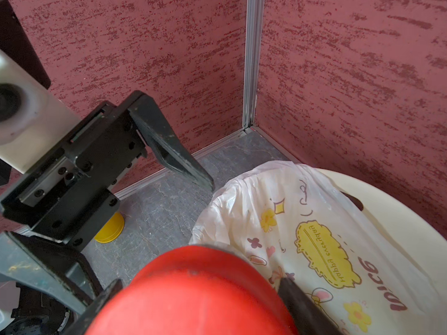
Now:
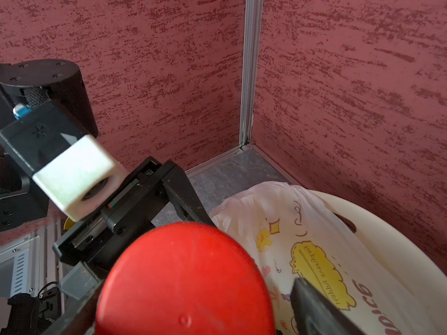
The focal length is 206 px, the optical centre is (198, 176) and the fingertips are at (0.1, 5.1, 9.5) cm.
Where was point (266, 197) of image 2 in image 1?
[270, 177]
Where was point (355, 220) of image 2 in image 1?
[362, 198]
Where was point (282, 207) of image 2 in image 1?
[287, 186]
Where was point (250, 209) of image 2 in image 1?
[254, 189]
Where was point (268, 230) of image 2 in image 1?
[273, 210]
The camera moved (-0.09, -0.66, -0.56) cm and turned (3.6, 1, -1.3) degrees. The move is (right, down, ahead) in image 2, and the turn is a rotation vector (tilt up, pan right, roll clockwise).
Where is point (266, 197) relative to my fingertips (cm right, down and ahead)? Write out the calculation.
Same point in image 1: (270, 177)
Lens distortion: small
Corrected for the turn = (270, 177) rotated by (-3.6, -1, 1.3) degrees = (266, 192)
Shift in y = 192 − 197 = -5 px, too small to triangulate
Depth ≈ 28.4 cm
Right of the camera ≈ 9.4 cm
Down from the camera ≈ 2.7 cm
From the fingertips = (right, down, depth) − fingertips = (9.4, 2.7, 28.4) − (0.1, 5.1, 9.5) = (9.3, -2.4, 18.9) cm
Between the fingers? no
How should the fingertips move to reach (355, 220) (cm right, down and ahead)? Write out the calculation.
Same point in image 1: (362, 198)
Lens distortion: small
Corrected for the turn = (362, 198) rotated by (-3.6, -1, 1.3) degrees = (357, 214)
Shift in y = 214 − 220 = -6 px, too small to triangulate
Depth ≈ 25.4 cm
Right of the camera ≈ 19.4 cm
Down from the camera ≈ 5.1 cm
From the fingertips = (right, down, depth) − fingertips = (19.4, 5.1, 25.4) − (0.1, 5.1, 9.5) = (19.3, 0.0, 15.9) cm
Between the fingers? no
